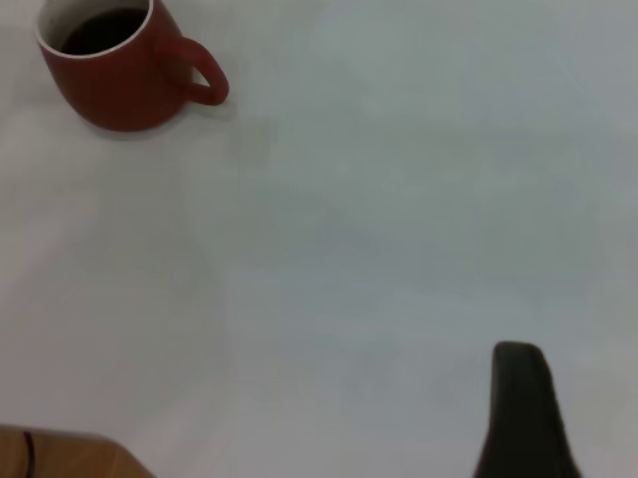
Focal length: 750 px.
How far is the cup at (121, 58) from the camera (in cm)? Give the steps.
Physical size ≈ 9.9 cm
Opposite edges: (71, 104), (170, 16)
Size in the image = √((170 − 71)² + (104 − 16)²) = 132 px
Depth = focal length × physical size / size in the image = 750 × 9.9 / 132 = 56.2 cm
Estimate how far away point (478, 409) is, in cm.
47.8
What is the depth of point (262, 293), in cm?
51.6
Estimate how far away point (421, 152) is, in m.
0.57
